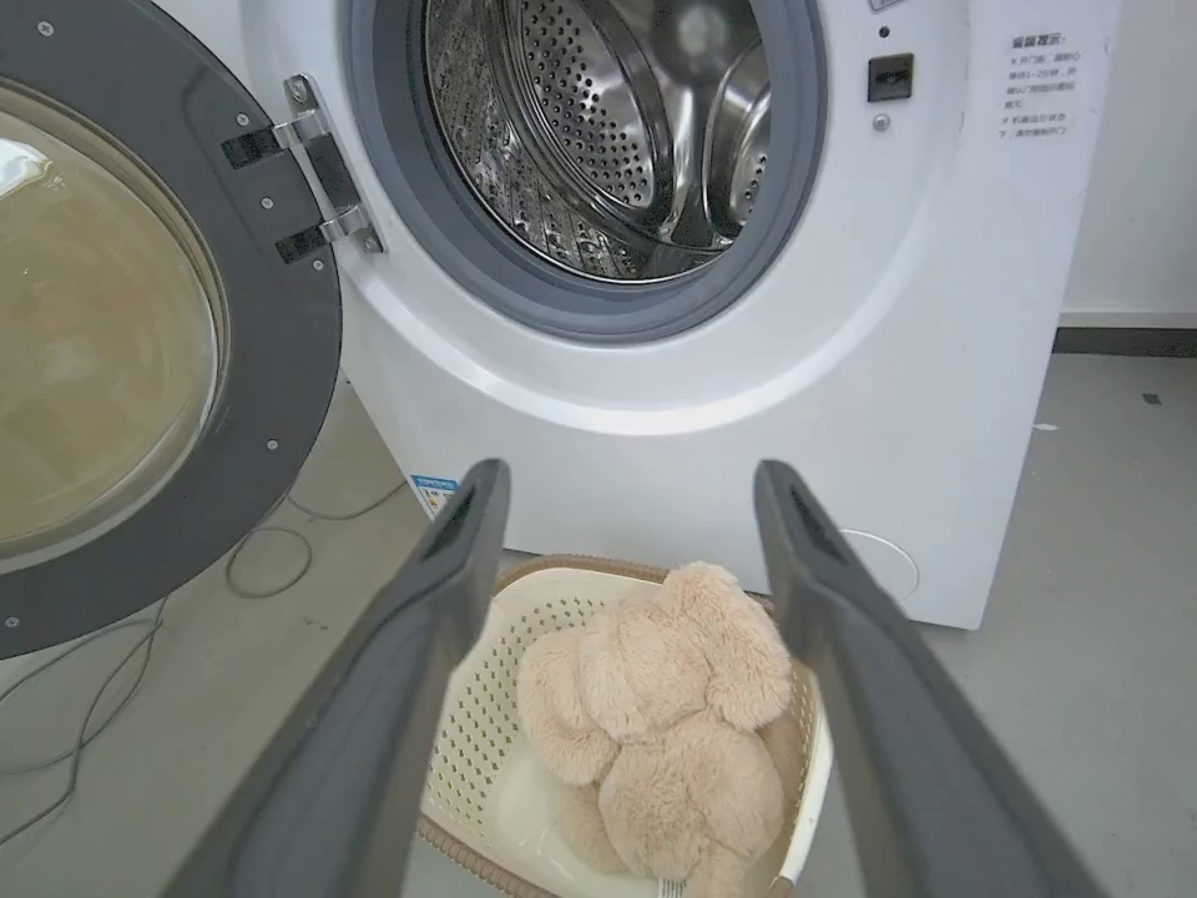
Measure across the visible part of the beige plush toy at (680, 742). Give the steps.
Real span ≈ 17.9 cm
Edges: (564, 782), (787, 706)
Apparent span = sqrt((787 - 564)^2 + (782 - 706)^2) = 236 px
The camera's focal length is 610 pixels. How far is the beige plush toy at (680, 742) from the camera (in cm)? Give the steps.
Depth = focal length * real span / apparent span = 610 * 17.9 / 236 = 46.3 cm
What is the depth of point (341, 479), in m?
1.017
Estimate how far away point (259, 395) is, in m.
0.484
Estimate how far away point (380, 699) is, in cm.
6.5
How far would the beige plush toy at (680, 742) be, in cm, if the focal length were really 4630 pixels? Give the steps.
Depth = focal length * real span / apparent span = 4630 * 17.9 / 236 = 351.2 cm
